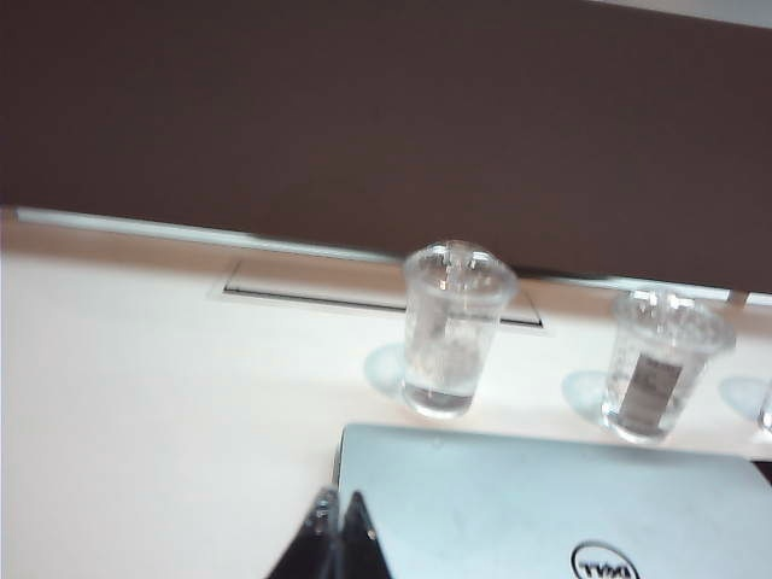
Input: If I push the laptop near [543, 508] from its right side, will it move toward the centre or away from the centre of the photo?
Output: toward the centre
Input: Suppose another picture is butted against this photo's left edge. Is the laptop near [543, 508] nearer that shared border than the opposite edge?
Output: no
